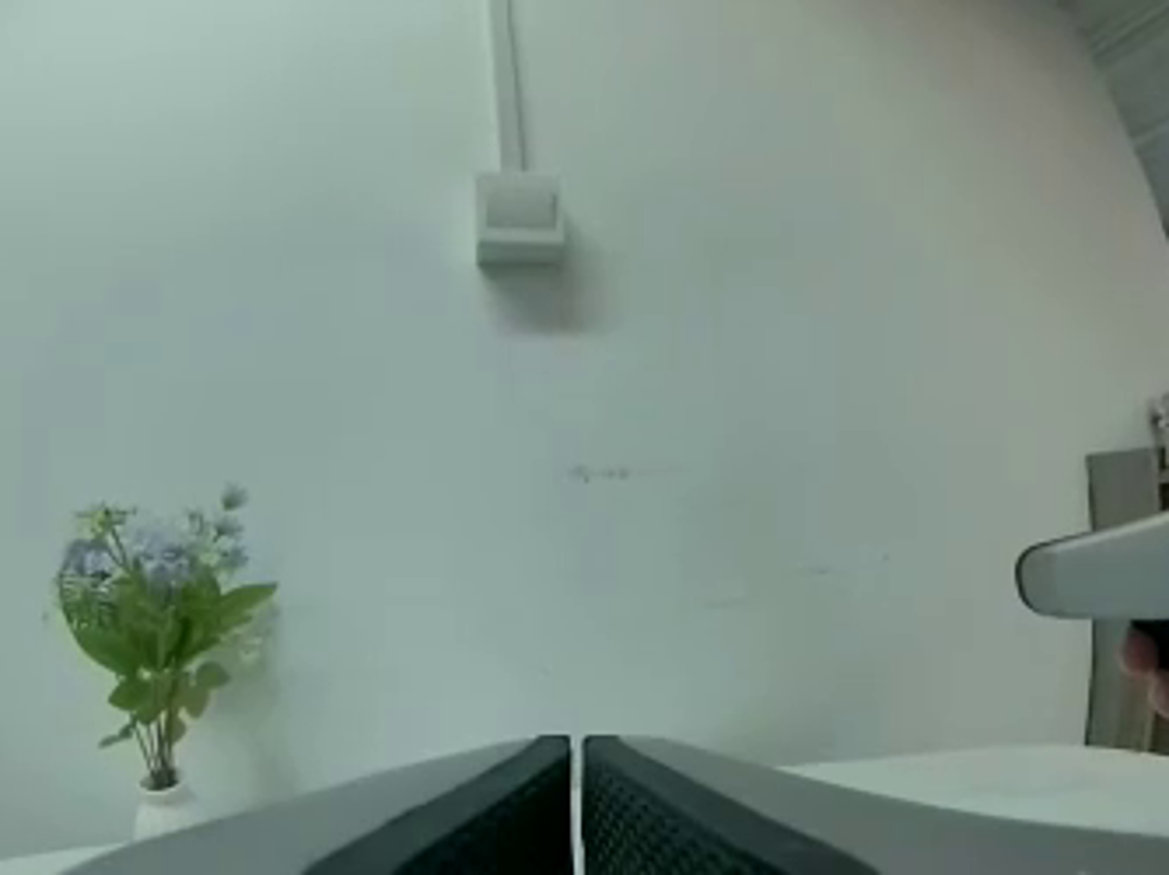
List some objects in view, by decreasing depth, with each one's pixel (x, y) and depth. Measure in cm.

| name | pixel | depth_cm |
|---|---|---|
| potted plant | [162, 607] | 28.0 |
| white vase | [159, 810] | 25.4 |

